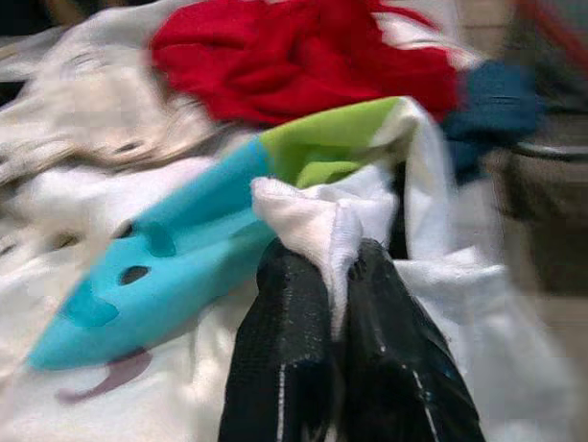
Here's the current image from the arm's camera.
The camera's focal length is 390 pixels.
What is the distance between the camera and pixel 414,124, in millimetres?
125

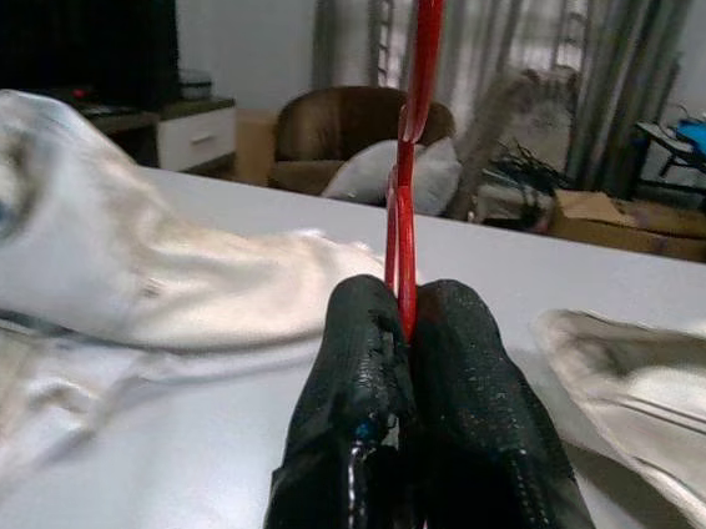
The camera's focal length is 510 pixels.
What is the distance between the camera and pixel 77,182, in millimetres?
308

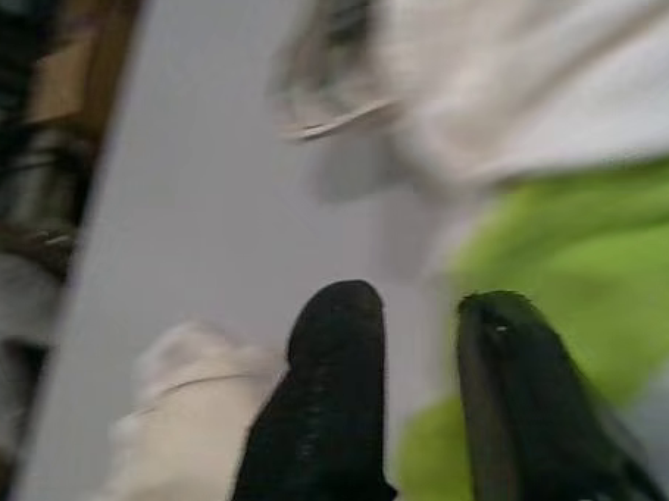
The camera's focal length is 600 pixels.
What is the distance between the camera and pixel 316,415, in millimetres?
65

